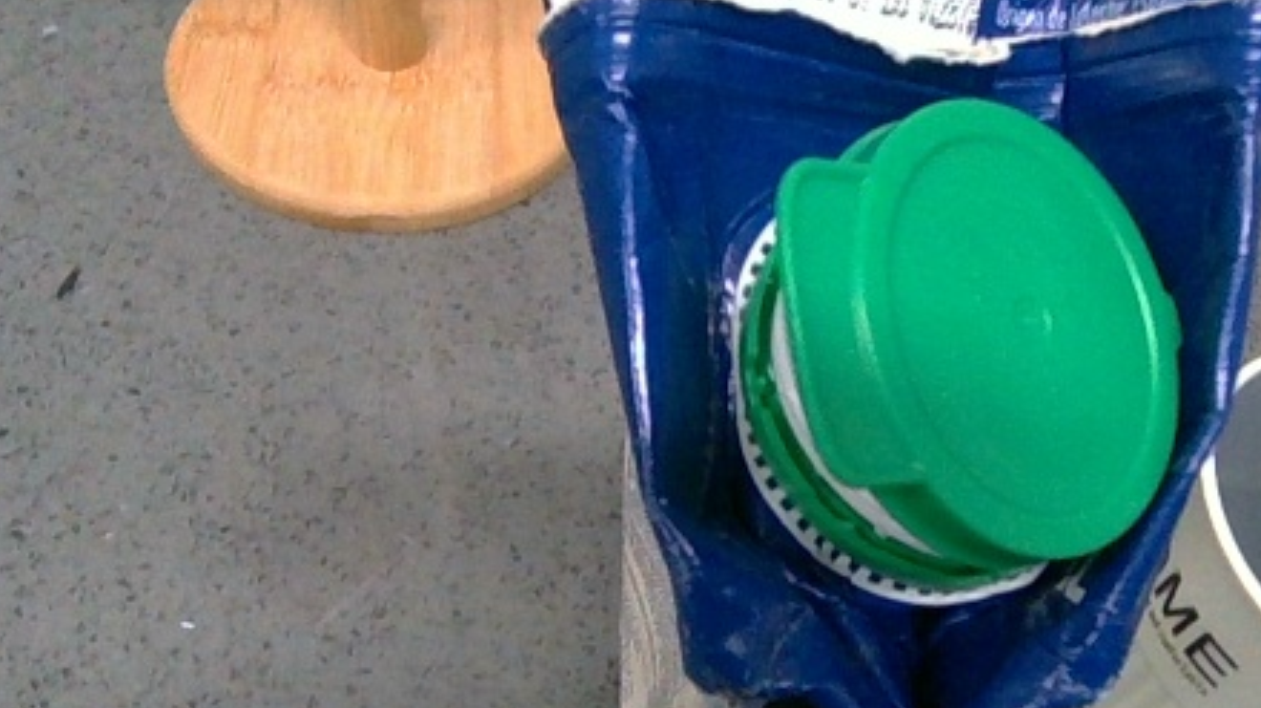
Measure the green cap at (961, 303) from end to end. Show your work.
True size ≈ 3.1 cm
Endpoints: (885, 128), (1070, 554)
Size in pixels = sqrt((1070 - 885)^2 + (554 - 128)^2) = 464 px
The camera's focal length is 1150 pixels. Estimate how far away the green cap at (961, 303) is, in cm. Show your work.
Distance from the camera = focal length * true size / size in pixels = 1150 * 3.1 / 464 = 7.7 cm
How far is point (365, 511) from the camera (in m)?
0.28
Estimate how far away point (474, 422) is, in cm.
30.2
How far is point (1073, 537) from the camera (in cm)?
7.6
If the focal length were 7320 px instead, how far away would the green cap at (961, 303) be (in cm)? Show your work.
Distance from the camera = focal length * true size / size in pixels = 7320 * 3.1 / 464 = 48.9 cm
